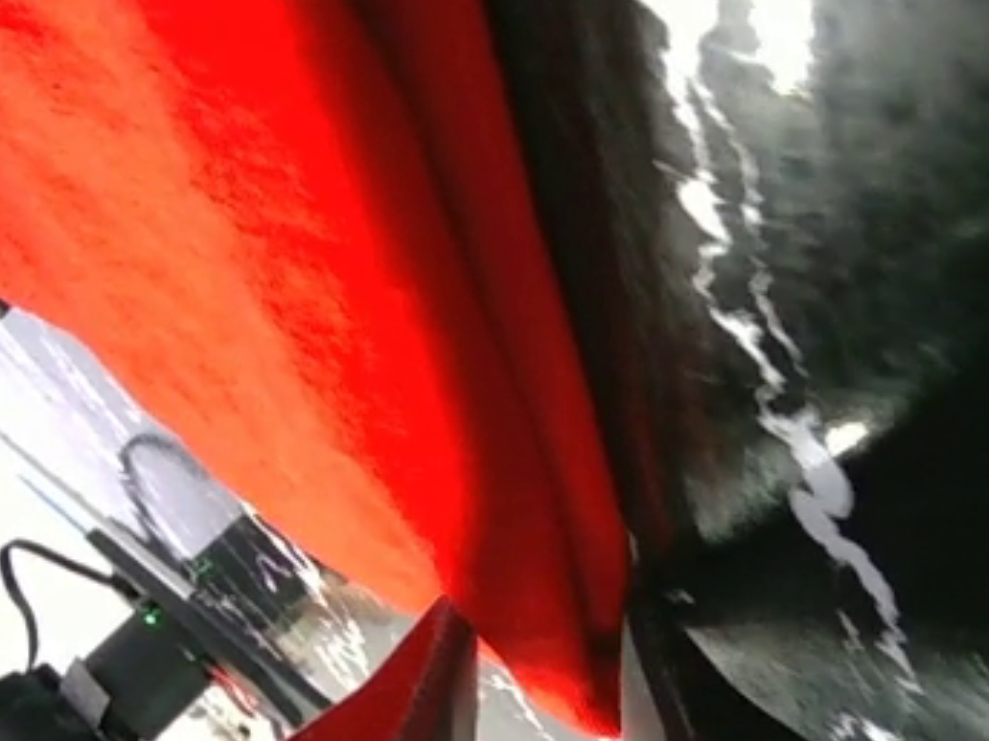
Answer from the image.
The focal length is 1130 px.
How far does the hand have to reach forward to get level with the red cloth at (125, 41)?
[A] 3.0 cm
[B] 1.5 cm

[B] 1.5 cm

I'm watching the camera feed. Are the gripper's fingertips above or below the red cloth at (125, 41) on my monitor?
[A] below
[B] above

[A] below

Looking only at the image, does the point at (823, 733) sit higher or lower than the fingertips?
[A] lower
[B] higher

[A] lower

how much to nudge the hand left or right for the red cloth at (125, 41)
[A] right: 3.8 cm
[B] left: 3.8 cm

[B] left: 3.8 cm

